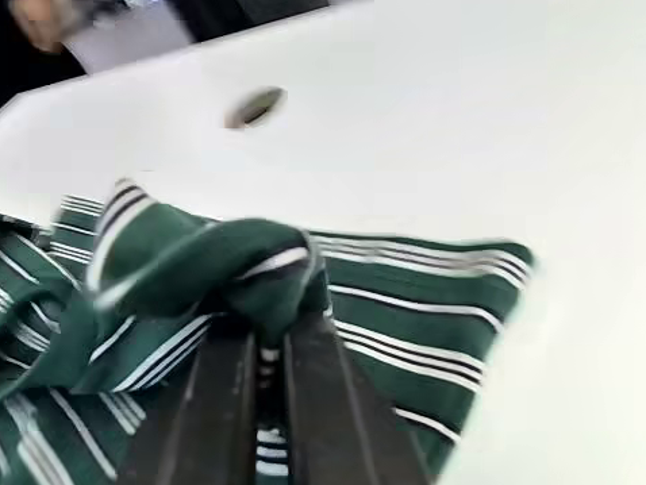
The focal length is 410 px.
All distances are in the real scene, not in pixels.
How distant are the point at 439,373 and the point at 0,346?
0.806ft

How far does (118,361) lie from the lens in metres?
0.116

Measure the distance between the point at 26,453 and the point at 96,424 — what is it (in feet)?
0.114

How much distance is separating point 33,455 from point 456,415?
174 millimetres

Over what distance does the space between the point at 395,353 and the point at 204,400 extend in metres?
0.111

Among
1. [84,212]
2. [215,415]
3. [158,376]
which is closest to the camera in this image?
[215,415]

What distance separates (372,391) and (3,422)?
0.675 ft

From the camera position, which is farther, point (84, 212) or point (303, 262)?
point (84, 212)

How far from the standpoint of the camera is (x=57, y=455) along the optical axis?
6.31 inches

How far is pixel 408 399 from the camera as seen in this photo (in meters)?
0.149

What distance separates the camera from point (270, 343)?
0.248 ft

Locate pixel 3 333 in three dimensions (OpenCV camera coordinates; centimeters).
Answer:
(-19.2, 5.4, 22.9)

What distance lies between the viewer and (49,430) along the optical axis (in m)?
0.169

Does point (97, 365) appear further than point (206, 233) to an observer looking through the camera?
Yes

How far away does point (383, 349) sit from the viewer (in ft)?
0.539

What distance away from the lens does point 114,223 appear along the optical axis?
0.303ft

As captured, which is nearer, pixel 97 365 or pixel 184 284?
pixel 184 284

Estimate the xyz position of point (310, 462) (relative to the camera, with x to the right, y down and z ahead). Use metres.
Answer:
(-0.002, 0.031, 0.056)

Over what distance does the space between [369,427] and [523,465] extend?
9.5 cm

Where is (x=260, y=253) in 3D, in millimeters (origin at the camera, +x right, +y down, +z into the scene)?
(-12, 2, 79)

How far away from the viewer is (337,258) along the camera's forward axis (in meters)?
0.205

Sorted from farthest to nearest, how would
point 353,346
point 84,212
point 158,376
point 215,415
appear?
point 84,212
point 353,346
point 158,376
point 215,415

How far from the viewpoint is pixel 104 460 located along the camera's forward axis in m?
0.153
